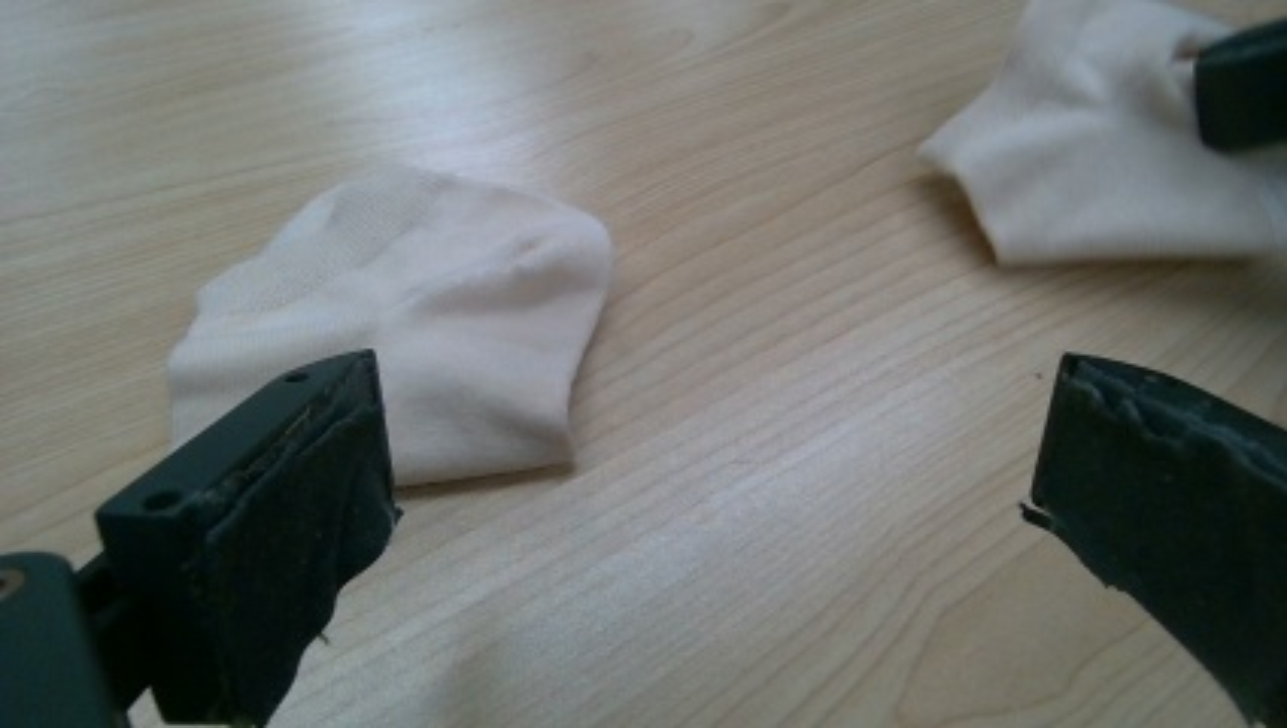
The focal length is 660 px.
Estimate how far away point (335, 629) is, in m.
0.12
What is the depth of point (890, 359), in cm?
16.9
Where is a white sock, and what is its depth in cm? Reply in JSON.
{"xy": [435, 268], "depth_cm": 15.7}
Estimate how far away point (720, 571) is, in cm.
13.5
